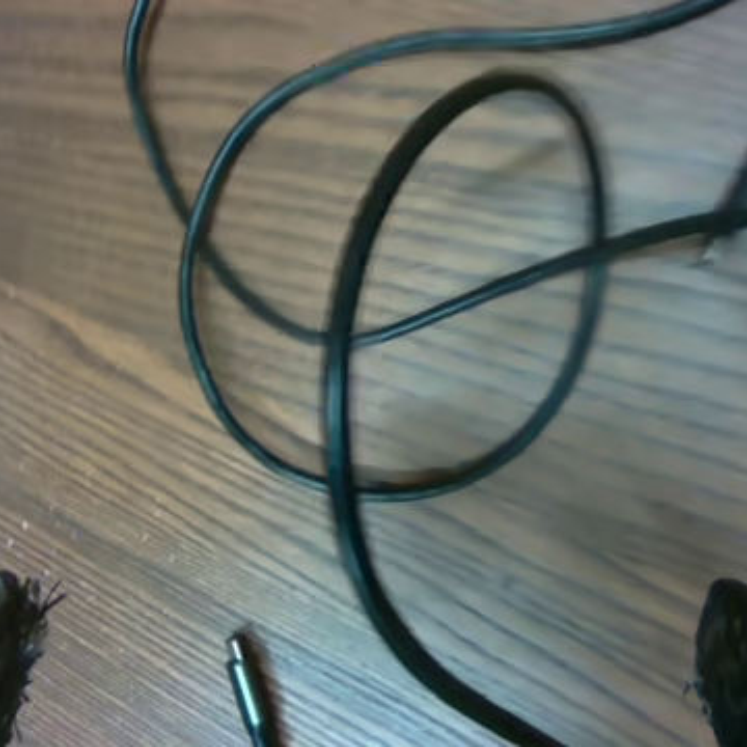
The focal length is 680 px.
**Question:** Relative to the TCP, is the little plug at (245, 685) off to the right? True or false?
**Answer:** False.

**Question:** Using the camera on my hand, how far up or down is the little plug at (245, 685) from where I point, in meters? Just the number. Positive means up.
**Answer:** -0.122

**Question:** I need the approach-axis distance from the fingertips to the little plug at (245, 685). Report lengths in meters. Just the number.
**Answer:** 0.091

